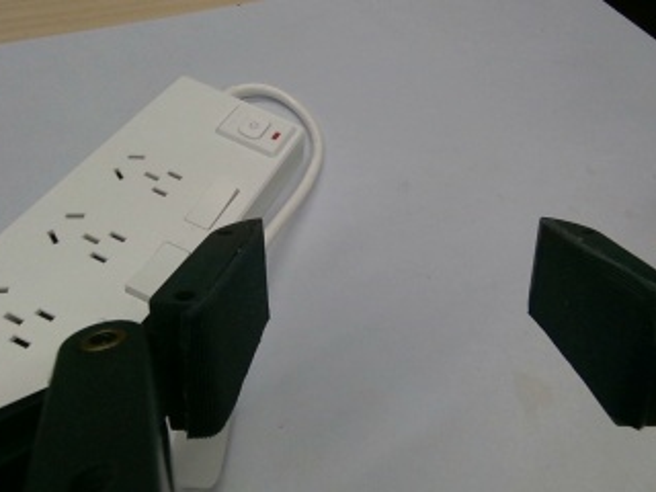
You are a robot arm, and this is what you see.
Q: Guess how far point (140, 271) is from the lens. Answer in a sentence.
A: That's 206 mm.
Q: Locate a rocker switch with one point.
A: (257, 128)
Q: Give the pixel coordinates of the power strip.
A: (91, 247)
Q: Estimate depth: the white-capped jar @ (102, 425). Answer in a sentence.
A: I can't answer that: there isn't a white-capped jar in the photo.
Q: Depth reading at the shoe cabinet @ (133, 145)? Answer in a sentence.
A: I'd need a view that shows the shoe cabinet, and this one doesn't.
